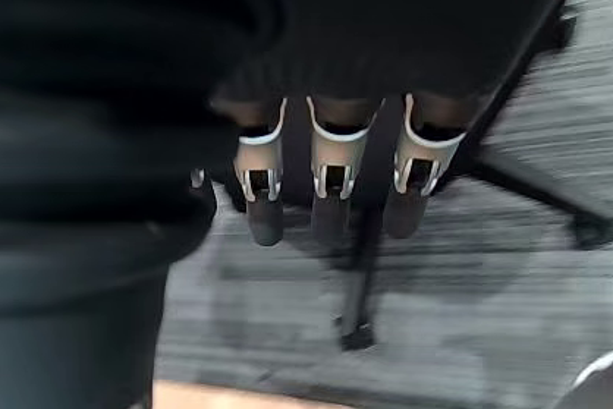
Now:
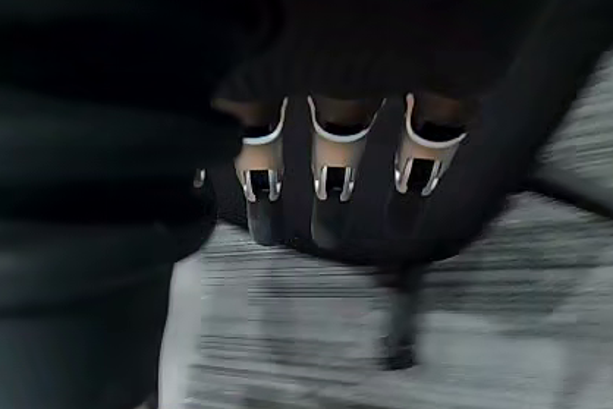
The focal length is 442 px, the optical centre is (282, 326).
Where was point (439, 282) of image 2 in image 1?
[391, 265]
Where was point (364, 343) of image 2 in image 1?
[319, 325]
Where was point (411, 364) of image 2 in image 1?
[368, 344]
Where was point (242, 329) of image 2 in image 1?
[196, 313]
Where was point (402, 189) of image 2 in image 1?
on the gripper
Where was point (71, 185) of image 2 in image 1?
on the gripper
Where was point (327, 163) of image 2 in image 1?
on the gripper
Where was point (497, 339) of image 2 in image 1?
[448, 319]
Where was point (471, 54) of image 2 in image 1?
on the gripper
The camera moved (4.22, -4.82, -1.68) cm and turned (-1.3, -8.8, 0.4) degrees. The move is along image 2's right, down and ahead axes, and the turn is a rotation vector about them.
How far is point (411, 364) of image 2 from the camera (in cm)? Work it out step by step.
Same point in image 1: (368, 344)
Lens distortion: small
Without the rotation = (368, 344) rotated by (1.3, 8.8, -0.4) degrees = (441, 334)
Disparity in x = 441 - 411 = 30 px
Pixels from centre = 441 - 282 = 159 px
Depth = (focal length * move right - pixels from centre * move ahead) / disparity = (442 * 4.22 - 159 * (-1.68)) / 30 = (1865.24 - (-267.12)) / 30 = 2132.36 / 30 = 71.1 cm
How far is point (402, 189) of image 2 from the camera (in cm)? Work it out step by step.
Same point in image 1: it moves with the camera, so can't triangulate
Depth ~ 15.1 cm
